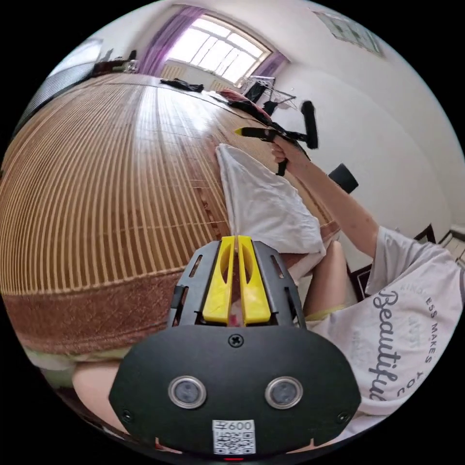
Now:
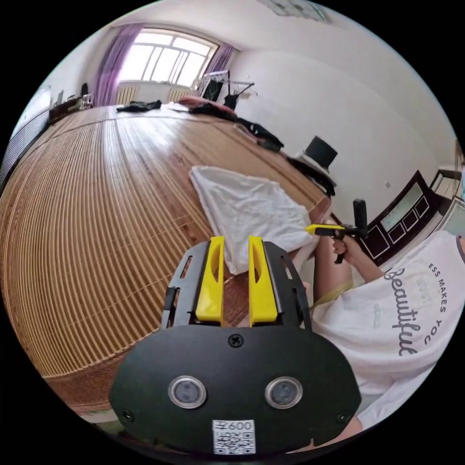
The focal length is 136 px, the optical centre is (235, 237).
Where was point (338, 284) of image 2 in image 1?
[329, 305]
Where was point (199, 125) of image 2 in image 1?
[235, 117]
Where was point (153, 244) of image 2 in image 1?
[160, 194]
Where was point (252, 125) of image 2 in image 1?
[285, 132]
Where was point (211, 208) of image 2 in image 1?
[230, 182]
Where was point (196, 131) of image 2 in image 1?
[231, 121]
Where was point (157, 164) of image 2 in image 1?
[187, 133]
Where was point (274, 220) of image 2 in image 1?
[288, 218]
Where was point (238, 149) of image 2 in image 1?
[266, 148]
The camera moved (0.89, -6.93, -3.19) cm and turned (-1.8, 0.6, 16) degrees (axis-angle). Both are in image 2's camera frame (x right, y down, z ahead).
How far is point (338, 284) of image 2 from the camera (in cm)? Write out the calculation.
Match in image 1: (329, 305)
Lens distortion: too large to triangulate
Depth by eye: about 60.2 cm
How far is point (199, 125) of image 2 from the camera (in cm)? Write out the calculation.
Match in image 1: (235, 117)
Lens distortion: too large to triangulate
Depth by eye: about 95.2 cm
